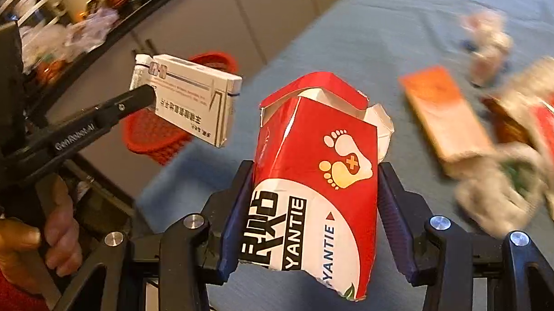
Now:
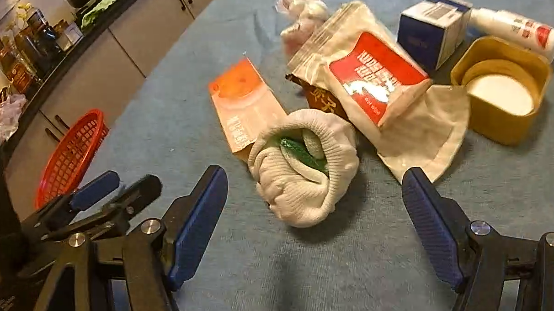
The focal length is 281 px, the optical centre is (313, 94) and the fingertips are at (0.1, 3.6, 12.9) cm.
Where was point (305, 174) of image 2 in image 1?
[512, 196]
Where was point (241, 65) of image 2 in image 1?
[435, 72]
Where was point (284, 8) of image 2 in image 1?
[469, 26]
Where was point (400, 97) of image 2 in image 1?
out of view
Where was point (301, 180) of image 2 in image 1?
[507, 200]
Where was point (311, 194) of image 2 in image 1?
[517, 215]
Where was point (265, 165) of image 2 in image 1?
[488, 181]
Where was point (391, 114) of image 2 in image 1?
out of view
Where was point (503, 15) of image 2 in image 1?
out of view
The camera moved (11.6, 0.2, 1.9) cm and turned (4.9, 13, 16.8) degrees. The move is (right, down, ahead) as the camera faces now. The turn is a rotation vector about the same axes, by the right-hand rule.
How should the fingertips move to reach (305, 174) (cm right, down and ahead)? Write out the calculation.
Match in image 1: (512, 196)
Lens distortion: too large to triangulate
Depth by eye: about 14.1 cm
Right of the camera = (x - centre x) * depth / focal length = (305 - 313) * 14.1 / 281 = -0.4 cm
Down from the camera = (y - centre y) * depth / focal length = (174 - 94) * 14.1 / 281 = 4.0 cm
From the fingertips = (right, down, depth) - fingertips = (-0.4, 4.0, 14.1) - (0.1, 3.6, 12.9) = (-0.5, 0.4, 1.2) cm
Would closing now pinch that exact spot? maybe
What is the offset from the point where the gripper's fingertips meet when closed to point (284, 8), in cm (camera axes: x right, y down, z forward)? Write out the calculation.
Match in image 1: (469, 26)
Lens distortion: too large to triangulate
Depth by eye: about 29.8 cm
Right of the camera: about -3.2 cm
Down from the camera: about -9.5 cm
From the fingertips = (right, down, depth) - fingertips = (-3.2, -9.5, 29.8) - (0.1, 3.6, 12.9) = (-3.3, -13.1, 16.9) cm
Would closing now pinch that exact spot? no
